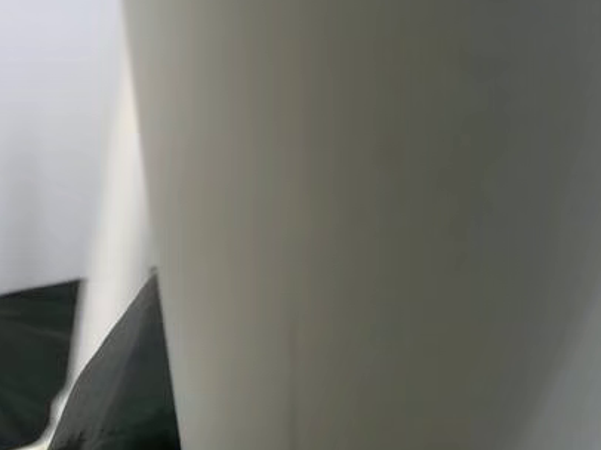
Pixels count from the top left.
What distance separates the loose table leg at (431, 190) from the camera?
0.048 m

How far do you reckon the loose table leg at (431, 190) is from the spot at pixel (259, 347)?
0.022 m

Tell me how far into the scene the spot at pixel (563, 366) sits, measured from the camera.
0.057 m

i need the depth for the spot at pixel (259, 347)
0.057 m

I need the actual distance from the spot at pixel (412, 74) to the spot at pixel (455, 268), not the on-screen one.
0.016 m

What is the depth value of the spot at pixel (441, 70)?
0.045 m

